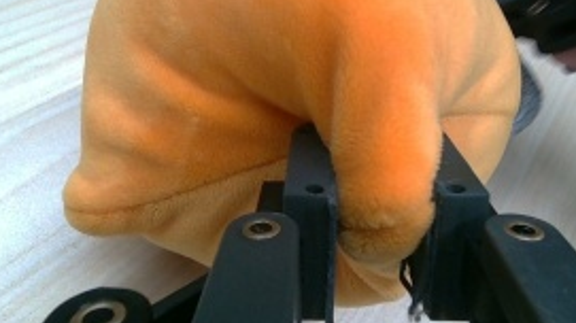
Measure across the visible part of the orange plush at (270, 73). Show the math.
Physical size ≈ 10.4 cm
Endpoints: (91, 21), (507, 142)
Size in pixels = √((507 - 91)² + (142 - 21)²) = 433 px
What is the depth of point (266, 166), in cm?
10.5
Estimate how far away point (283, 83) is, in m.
0.09
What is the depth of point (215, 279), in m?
0.06
